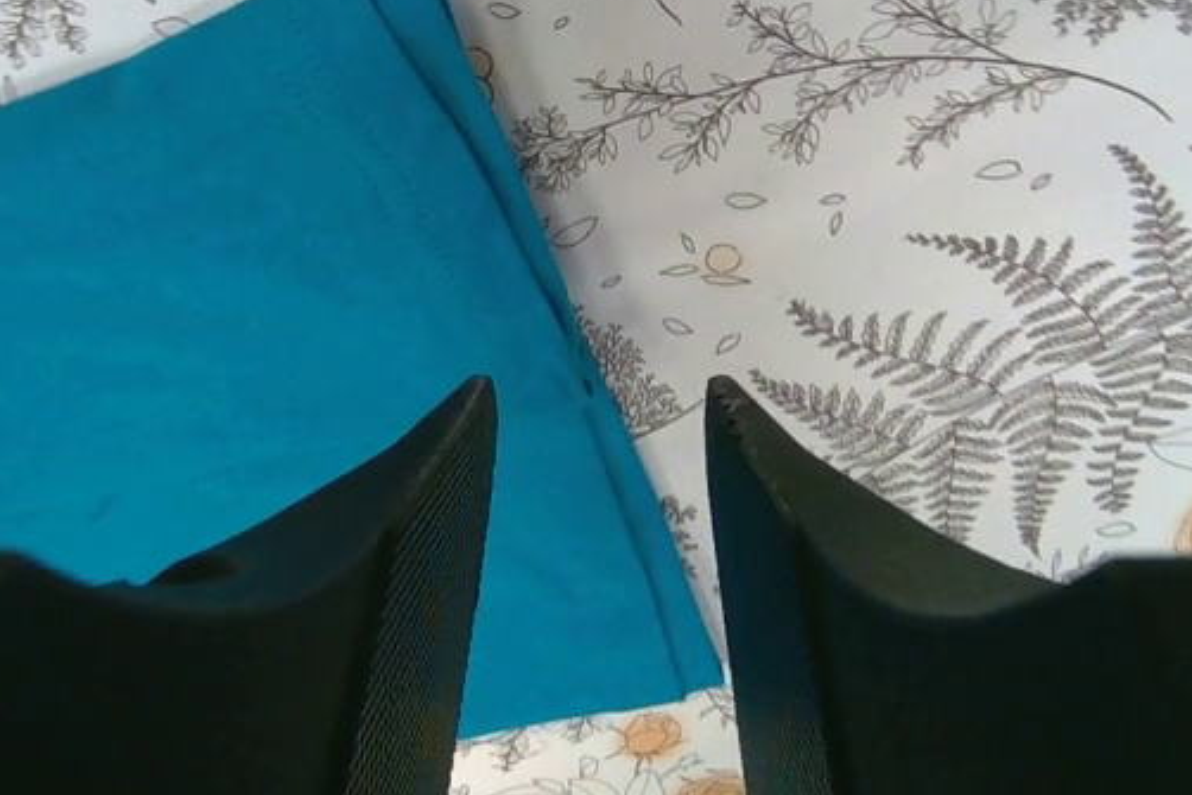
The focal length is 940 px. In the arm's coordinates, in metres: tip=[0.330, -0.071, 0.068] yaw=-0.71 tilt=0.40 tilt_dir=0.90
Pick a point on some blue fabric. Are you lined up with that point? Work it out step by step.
Blue fabric: at (169, 288)
Spot straight below the gripper: (606, 248)
Gap right in the picture: about -0.093 m
Gap up in the picture: about -0.008 m
Picture right, in the arm's axes = (cos(yaw), sin(yaw)) = (cos(-0.71), sin(-0.71)) = (0.758, -0.652)
Picture up, in the arm's axes = (-sin(yaw), cos(yaw)) = (0.652, 0.758)
Move = gap right * picture right + gap up * picture up = -0.093 * (0.758, -0.652) + (-0.008) * (0.652, 0.758) = (-0.076, 0.055) m
Goal = tip + move = (0.330, -0.071) + (-0.076, 0.055) = (0.254, -0.016) m
Distance to move = sqrt((-0.076)^2 + 0.055^2) = 0.094 m
Lined up (within 0.02 m)? 0.094 >= 0.02, so no
